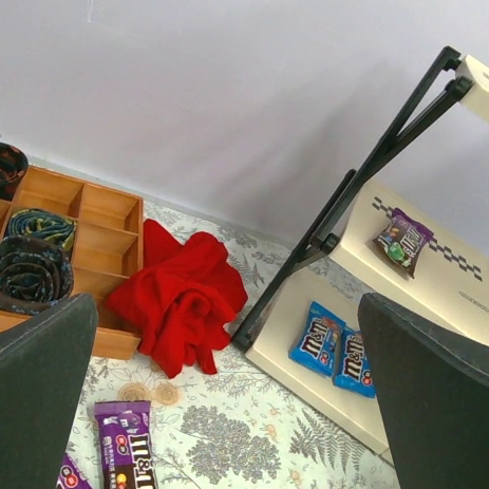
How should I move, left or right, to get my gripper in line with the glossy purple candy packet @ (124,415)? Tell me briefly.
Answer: From the hand's current position, the glossy purple candy packet @ (124,415) is to the left.
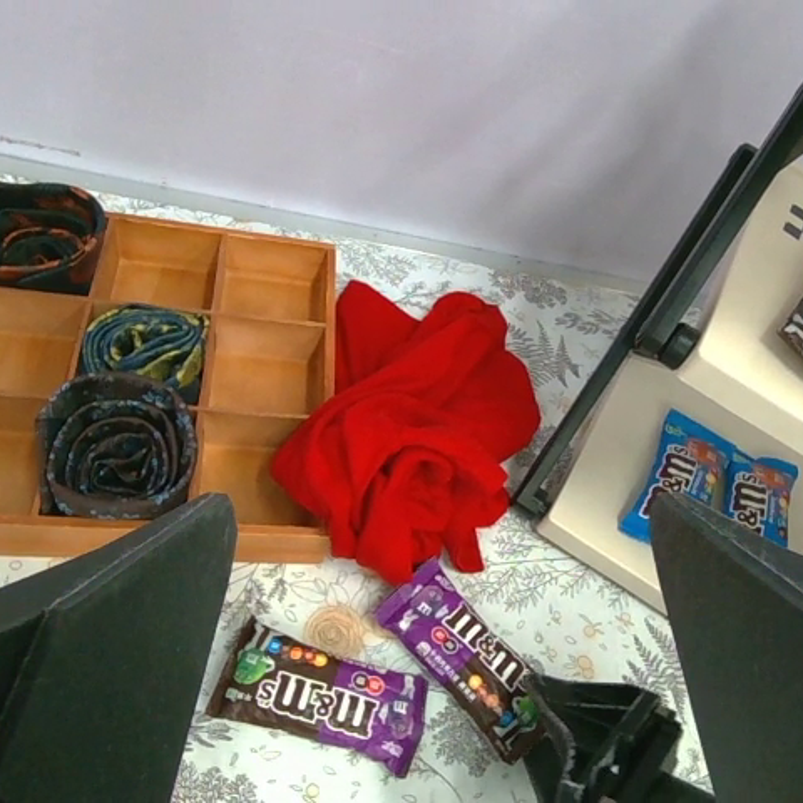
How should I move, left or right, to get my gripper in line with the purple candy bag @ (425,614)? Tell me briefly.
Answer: From the hand's current position, the purple candy bag @ (425,614) is to the left.
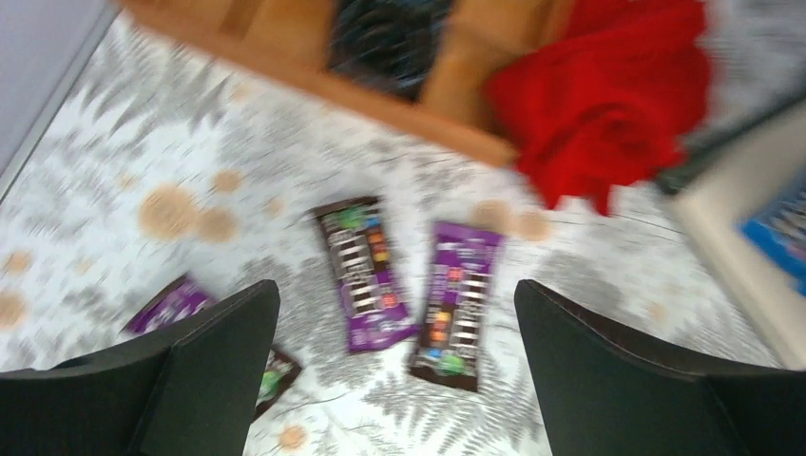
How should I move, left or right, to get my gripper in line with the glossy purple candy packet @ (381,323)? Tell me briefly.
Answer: From the hand's current position, the glossy purple candy packet @ (381,323) is to the left.
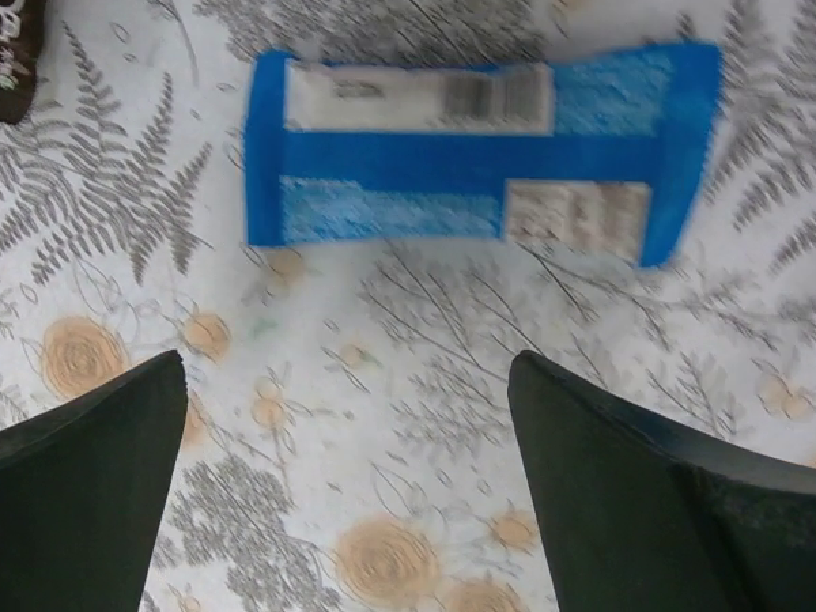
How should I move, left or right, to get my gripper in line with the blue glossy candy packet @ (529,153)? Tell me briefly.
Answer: From the hand's current position, the blue glossy candy packet @ (529,153) is to the right.
